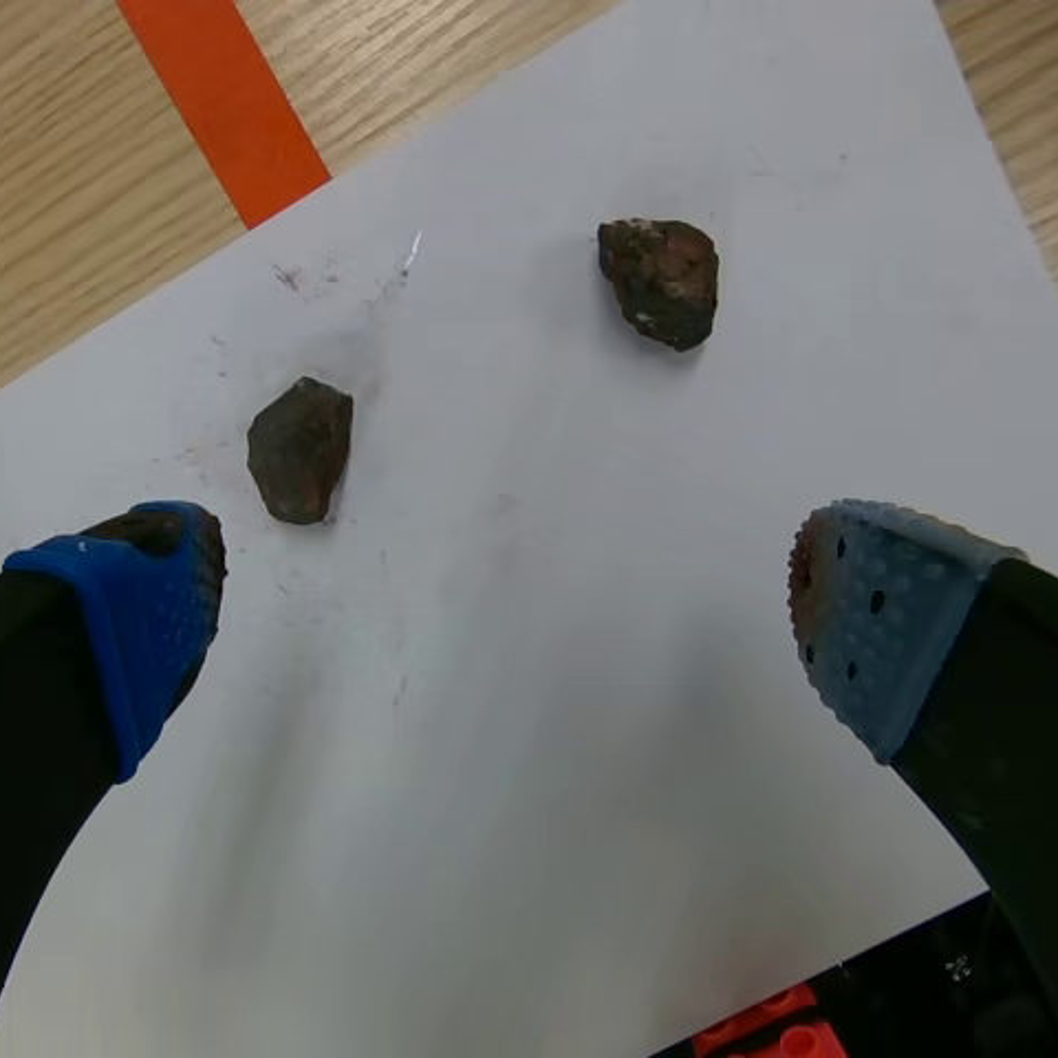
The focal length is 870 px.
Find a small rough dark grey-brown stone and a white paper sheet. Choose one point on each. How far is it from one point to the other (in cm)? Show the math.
Small rough dark grey-brown stone: at (298, 439), depth ≈ 16.6 cm
White paper sheet: at (503, 783), depth ≈ 19.6 cm
Offset in the image plane ≈ 8.5 cm
Depth offset = 19.6 − 16.6 = 3.0 cm
Total distance = √(offset in the image plane² + depth offset²) = √(8.5² + 3.0²) = 9.0 cm
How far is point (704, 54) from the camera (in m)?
0.168
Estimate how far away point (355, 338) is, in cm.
17.8
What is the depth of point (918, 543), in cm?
9.1
